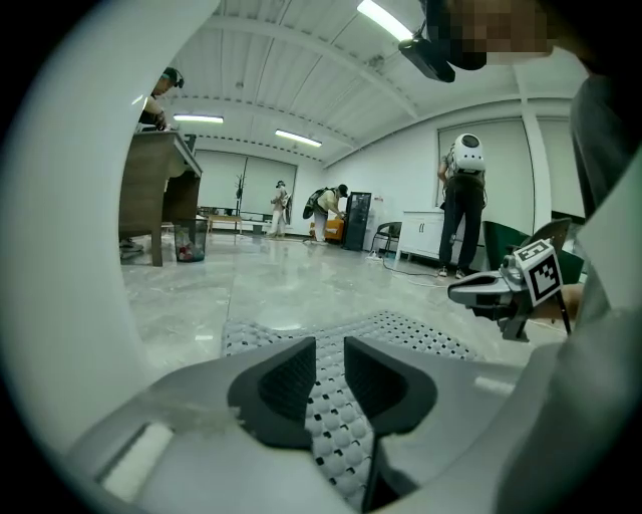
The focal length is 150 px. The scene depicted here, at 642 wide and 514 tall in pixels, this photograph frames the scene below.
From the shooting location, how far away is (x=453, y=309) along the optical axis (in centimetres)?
53.2

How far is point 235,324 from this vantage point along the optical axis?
346mm

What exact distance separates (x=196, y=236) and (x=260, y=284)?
0.58 m

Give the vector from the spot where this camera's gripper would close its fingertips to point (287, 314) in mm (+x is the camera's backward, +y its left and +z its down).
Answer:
(-325, 114, 114)

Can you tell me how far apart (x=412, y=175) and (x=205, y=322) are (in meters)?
3.08

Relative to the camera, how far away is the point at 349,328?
0.38 m

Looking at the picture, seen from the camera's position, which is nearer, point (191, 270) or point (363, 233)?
point (191, 270)

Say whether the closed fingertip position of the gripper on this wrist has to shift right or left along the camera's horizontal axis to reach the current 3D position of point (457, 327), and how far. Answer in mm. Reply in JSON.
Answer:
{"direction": "right", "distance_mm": 456}

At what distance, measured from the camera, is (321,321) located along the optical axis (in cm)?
42.0

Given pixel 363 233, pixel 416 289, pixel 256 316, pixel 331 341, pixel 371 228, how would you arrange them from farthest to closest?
pixel 371 228, pixel 363 233, pixel 416 289, pixel 256 316, pixel 331 341

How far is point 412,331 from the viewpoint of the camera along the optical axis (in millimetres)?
362

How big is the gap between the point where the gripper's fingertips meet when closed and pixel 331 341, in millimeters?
252

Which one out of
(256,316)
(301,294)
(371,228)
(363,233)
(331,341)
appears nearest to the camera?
(331,341)

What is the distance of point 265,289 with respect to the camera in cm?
58.9

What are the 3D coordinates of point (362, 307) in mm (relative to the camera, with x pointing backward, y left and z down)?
(-531, -146, 178)

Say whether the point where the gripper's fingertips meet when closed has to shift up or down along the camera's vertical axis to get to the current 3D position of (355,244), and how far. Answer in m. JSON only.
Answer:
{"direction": "up", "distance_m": 0.296}

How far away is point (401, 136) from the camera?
2049mm

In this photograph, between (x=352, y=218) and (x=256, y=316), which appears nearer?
(x=256, y=316)

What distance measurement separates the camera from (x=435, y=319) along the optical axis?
1.488 ft

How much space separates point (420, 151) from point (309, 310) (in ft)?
9.80

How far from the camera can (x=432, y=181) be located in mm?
1926

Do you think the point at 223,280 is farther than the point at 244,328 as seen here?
Yes

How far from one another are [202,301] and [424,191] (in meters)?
2.88

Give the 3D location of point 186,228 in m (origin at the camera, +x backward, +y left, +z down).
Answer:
(-0.712, 0.810, -0.183)

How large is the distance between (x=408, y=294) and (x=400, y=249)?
1.56 m

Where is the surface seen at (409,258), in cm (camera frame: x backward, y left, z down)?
(-204.7, -127.5, -1.1)

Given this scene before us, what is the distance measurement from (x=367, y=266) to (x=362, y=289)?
0.62m
